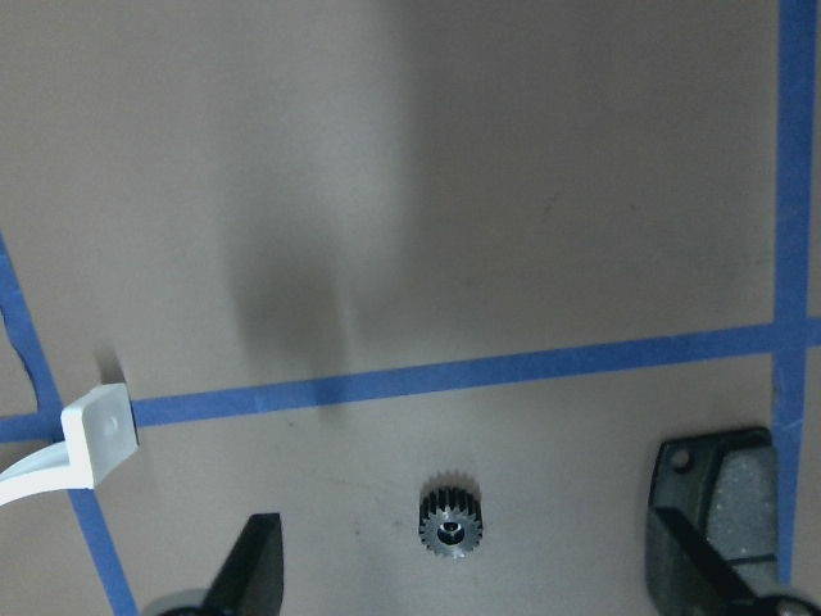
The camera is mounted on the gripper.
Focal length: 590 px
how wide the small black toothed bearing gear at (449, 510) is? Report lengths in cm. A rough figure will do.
About 2 cm.
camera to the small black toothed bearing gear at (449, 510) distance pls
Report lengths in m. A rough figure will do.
About 0.20 m.
